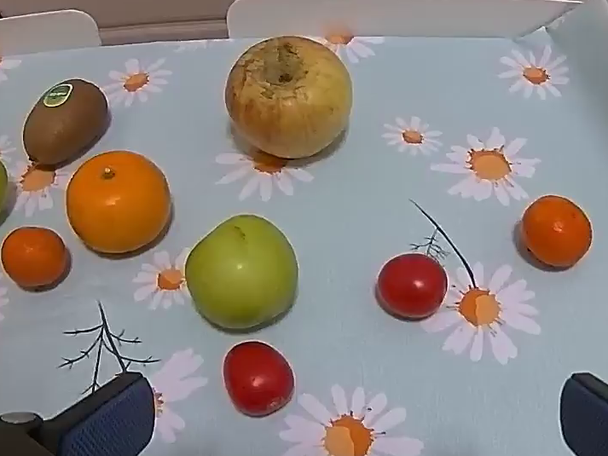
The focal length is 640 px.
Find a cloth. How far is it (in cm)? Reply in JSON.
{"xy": [515, 114], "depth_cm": 40.8}
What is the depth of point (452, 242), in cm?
34.4
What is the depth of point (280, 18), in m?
0.45
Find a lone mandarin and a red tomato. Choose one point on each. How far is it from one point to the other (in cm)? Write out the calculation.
Lone mandarin: pixel (555, 231), depth ≈ 31.4 cm
Red tomato: pixel (259, 376), depth ≈ 26.8 cm
Gap in the image plane ≈ 15.7 cm
Depth gap = 31.4 - 26.8 = 4.6 cm
Distance = √(gap in the image plane² + depth gap²) = √(15.7² + 4.6²) = 16.4 cm
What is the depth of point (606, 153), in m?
0.38
